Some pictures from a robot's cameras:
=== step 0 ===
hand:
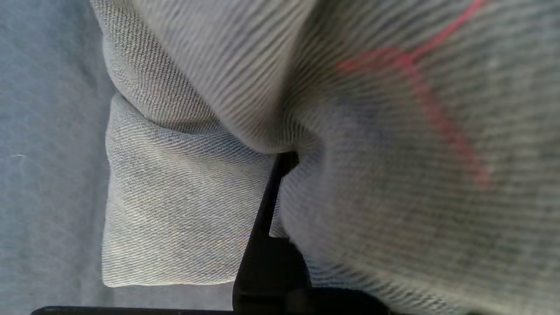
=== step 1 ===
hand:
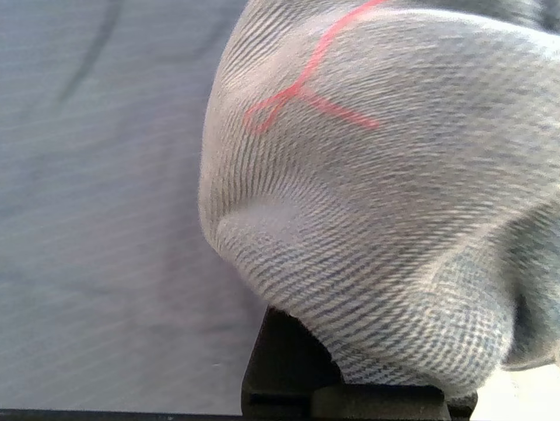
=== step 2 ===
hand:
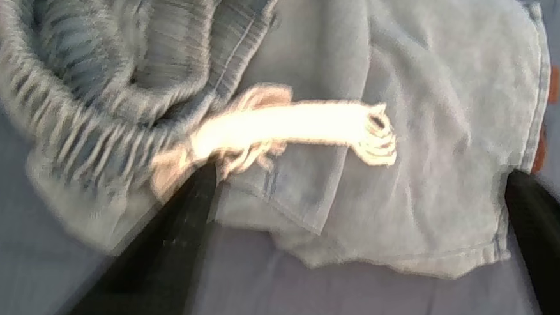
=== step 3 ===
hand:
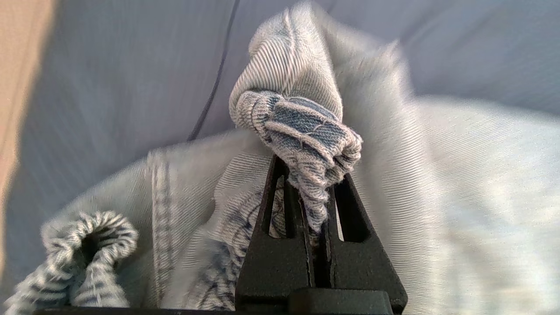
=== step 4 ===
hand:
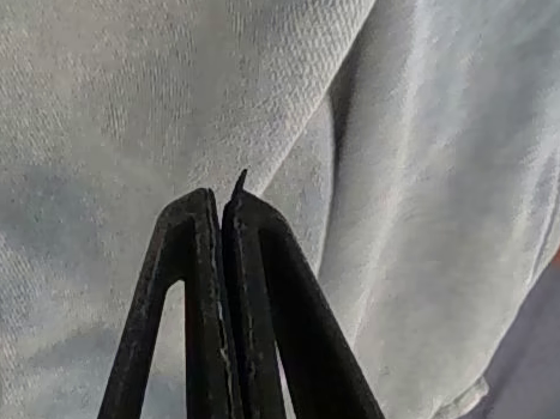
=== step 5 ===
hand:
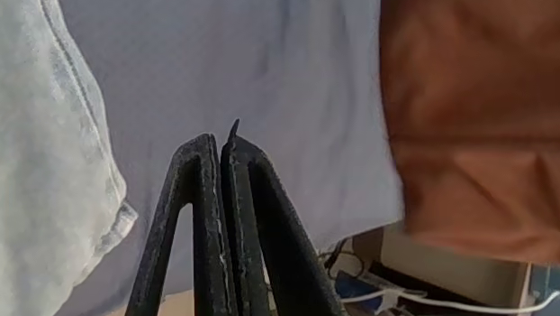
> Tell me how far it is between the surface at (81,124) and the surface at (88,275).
About 10.0 centimeters, straight-line.
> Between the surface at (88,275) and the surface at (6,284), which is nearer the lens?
Closer: the surface at (6,284)
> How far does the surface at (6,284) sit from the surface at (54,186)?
approx 5.8 centimeters
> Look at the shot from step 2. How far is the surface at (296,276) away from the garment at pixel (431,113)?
Estimated: 18.1 centimeters.
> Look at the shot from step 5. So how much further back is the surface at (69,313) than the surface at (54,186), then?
Roughly 7.6 centimeters farther from the camera.
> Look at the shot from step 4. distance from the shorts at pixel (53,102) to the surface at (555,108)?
Close to 16.8 centimeters.
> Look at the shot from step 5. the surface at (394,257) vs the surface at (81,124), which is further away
The surface at (394,257) is more distant.
